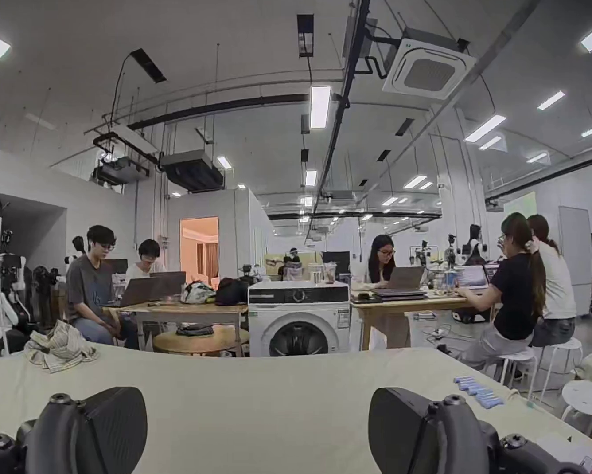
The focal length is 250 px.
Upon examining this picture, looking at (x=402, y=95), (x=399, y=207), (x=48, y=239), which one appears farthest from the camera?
(x=399, y=207)

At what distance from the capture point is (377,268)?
7.071 ft

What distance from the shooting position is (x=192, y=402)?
1.826 ft

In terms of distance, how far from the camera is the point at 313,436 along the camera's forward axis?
0.436 metres

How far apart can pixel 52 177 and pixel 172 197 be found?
3292 mm

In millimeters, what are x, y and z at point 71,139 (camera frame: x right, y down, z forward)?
(-6089, -3121, 4862)

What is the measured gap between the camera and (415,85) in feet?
9.256

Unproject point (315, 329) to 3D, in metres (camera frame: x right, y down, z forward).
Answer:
(0.122, 0.519, 1.369)

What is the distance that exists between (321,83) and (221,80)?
268.6 cm

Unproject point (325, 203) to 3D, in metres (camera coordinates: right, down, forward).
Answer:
(1.006, -1.147, 8.657)

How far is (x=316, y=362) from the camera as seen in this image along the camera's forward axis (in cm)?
92.4

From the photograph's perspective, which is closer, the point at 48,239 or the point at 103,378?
the point at 103,378

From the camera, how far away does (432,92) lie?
2916 millimetres

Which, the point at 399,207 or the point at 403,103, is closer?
the point at 403,103

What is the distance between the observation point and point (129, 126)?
3.753 meters

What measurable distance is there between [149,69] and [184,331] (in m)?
5.350

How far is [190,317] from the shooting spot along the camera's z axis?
1351 mm

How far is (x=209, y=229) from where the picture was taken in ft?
21.018

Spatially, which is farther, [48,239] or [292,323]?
[48,239]

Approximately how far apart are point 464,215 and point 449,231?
1.945 feet

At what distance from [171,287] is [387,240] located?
1790 mm

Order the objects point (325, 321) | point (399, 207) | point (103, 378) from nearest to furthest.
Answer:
point (103, 378)
point (325, 321)
point (399, 207)

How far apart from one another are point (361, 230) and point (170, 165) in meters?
5.999
